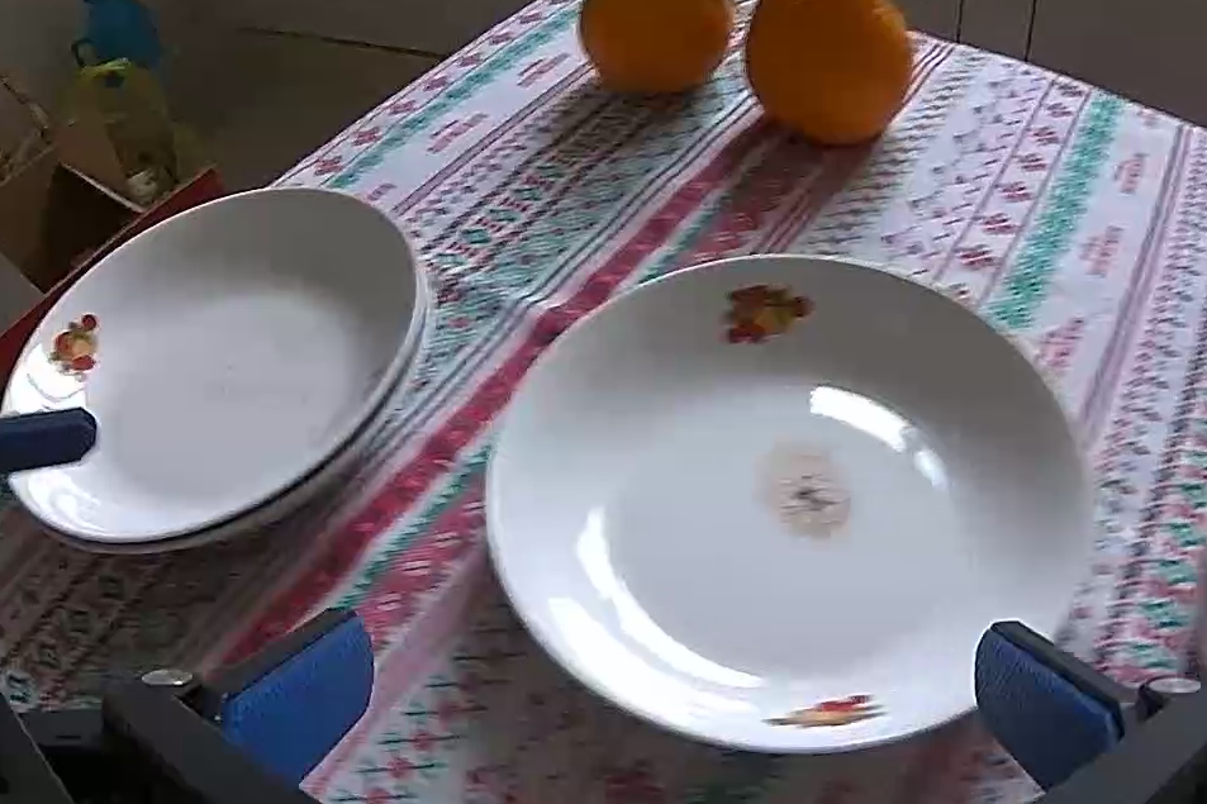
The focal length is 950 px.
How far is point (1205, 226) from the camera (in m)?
0.386
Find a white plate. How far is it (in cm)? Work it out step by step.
Pixel: (769, 495)
Endpoints: (486, 504), (1091, 504)
Apparent size = 1091 - 486 = 605 px
True size ≈ 17.6 cm
Distance = focal length × true size / apparent size = 950 × 17.6 / 605 = 27.6 cm
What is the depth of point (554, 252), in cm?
38.9
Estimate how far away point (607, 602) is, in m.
0.272
